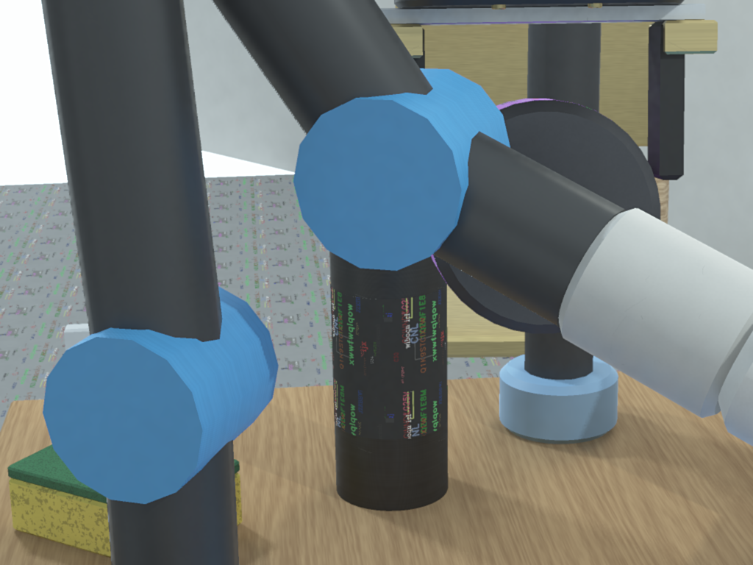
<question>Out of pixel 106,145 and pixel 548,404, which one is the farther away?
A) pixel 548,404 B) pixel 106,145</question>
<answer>A</answer>
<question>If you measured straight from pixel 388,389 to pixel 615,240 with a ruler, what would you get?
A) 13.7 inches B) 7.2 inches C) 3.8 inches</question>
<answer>A</answer>
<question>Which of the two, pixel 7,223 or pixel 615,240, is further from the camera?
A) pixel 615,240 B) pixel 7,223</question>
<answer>B</answer>
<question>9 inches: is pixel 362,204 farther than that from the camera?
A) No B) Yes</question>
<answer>B</answer>
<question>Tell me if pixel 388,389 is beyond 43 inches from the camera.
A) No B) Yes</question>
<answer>A</answer>
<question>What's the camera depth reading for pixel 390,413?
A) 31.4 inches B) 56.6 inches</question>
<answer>A</answer>
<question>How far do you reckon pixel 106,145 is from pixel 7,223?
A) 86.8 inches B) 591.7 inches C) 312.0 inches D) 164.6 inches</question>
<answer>D</answer>
